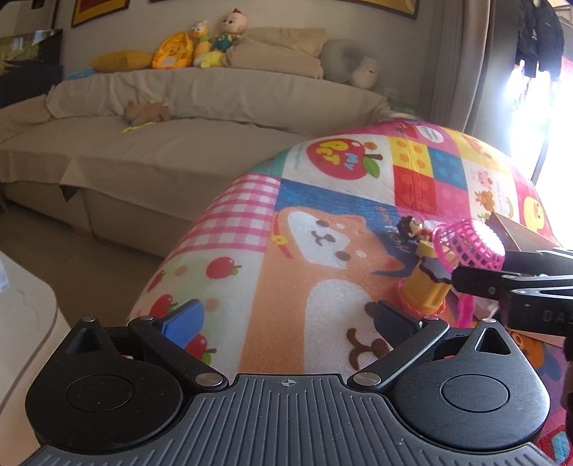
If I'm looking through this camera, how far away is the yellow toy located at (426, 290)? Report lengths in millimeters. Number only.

211

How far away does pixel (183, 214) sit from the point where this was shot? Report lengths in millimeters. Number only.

754

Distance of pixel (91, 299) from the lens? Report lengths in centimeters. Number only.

72.7

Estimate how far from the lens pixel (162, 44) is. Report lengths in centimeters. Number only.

116.8

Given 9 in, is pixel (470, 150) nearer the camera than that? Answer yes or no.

no

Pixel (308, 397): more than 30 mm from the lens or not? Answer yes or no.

yes

